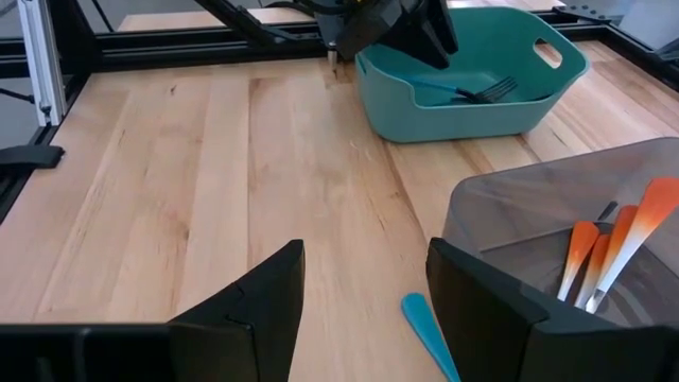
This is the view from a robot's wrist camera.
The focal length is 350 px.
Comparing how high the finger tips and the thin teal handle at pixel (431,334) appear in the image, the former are higher.
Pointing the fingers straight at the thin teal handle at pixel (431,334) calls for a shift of 5.0 cm to the right and 10.9 cm down.
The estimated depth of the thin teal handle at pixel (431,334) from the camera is 22.3 cm.
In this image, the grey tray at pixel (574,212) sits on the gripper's right.
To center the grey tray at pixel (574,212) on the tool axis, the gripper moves 18.1 cm to the right and 5.8 cm down.
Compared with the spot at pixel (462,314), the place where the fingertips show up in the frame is higher.
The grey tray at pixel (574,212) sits 27.8 cm from the camera.
